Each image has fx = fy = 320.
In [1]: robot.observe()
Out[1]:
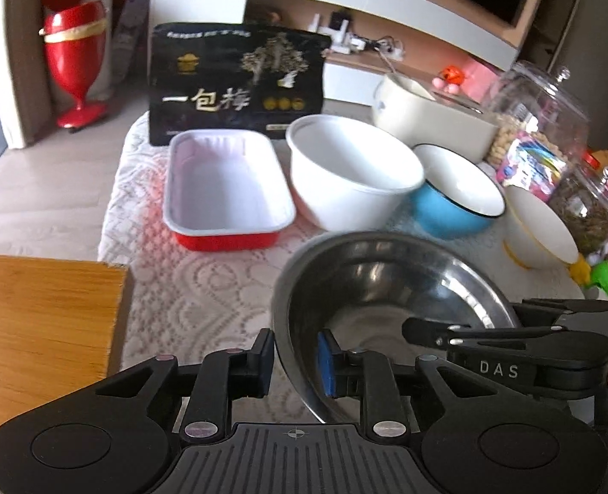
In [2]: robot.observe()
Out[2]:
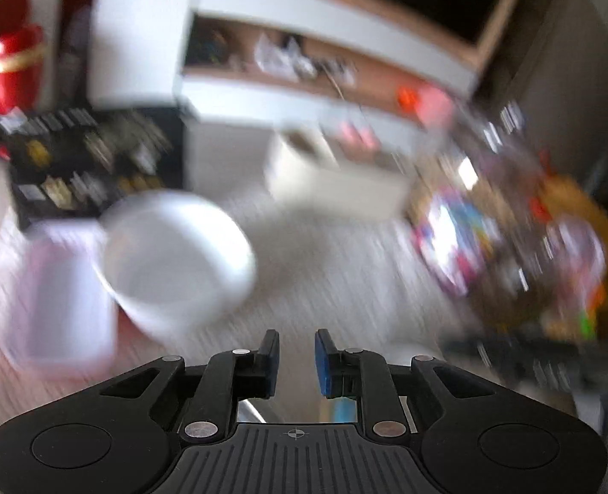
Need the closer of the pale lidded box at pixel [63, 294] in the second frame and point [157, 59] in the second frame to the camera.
the pale lidded box at pixel [63, 294] in the second frame
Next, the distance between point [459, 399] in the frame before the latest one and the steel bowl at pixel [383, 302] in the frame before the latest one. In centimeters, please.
18.8 cm
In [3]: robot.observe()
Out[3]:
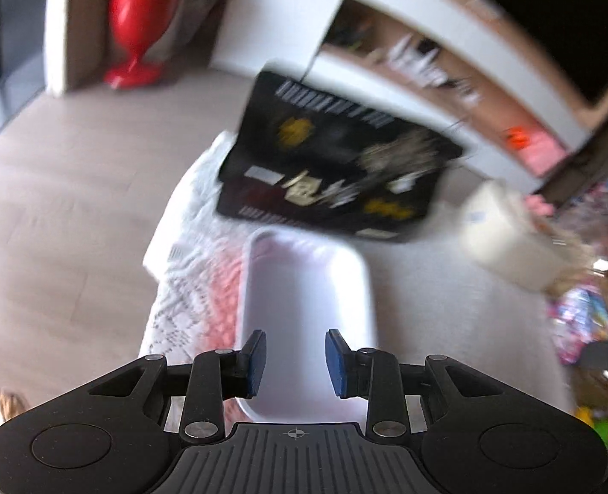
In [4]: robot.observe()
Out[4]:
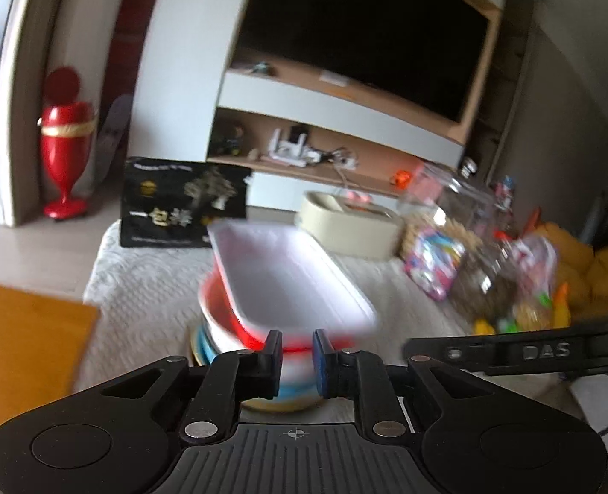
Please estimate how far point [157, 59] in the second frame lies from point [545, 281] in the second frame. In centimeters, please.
161.3 cm
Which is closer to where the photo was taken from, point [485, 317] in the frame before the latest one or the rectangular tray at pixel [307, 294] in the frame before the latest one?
the rectangular tray at pixel [307, 294] in the frame before the latest one
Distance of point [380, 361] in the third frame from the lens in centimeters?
9.3 cm
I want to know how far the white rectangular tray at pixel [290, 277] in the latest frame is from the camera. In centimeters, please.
33.4 cm
